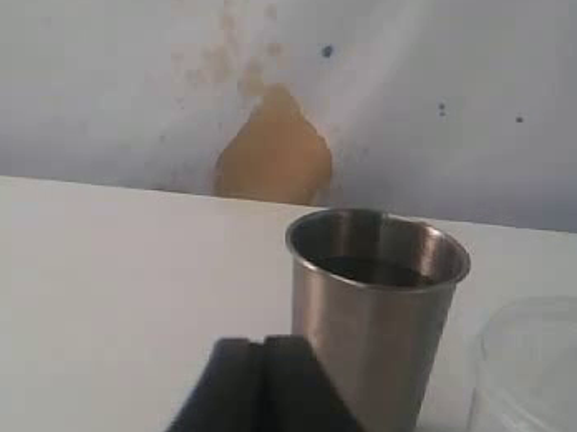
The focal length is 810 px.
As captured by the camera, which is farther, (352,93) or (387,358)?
(352,93)

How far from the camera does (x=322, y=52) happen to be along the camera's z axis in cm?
71.2

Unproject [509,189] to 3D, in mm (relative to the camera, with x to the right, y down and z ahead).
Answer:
(203, -25, 765)

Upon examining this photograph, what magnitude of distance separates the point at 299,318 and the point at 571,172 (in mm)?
451

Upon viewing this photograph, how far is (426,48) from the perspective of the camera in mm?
709

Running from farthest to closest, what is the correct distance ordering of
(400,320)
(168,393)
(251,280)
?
(251,280) > (168,393) > (400,320)

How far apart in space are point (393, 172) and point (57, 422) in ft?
1.379

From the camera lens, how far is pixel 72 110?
0.739 metres

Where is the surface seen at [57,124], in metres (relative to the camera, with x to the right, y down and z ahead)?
(-0.215, -0.085, 0.746)

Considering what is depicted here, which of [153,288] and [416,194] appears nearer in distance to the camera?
[153,288]

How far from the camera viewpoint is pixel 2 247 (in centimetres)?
60.6

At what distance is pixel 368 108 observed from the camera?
73.3 centimetres

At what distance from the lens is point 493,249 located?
68.7cm

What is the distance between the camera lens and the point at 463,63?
2.344 ft

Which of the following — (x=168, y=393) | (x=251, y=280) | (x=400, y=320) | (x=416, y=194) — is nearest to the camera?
(x=400, y=320)

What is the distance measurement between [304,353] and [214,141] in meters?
0.648

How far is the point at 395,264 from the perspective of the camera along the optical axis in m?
0.433

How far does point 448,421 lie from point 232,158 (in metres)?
0.355

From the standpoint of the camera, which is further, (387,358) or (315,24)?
(315,24)

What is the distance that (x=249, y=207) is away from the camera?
2.392ft

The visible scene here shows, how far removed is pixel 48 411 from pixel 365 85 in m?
0.410

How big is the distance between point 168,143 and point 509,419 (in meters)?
0.501

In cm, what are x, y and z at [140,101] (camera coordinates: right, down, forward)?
(-13.5, -10.4, 73.4)
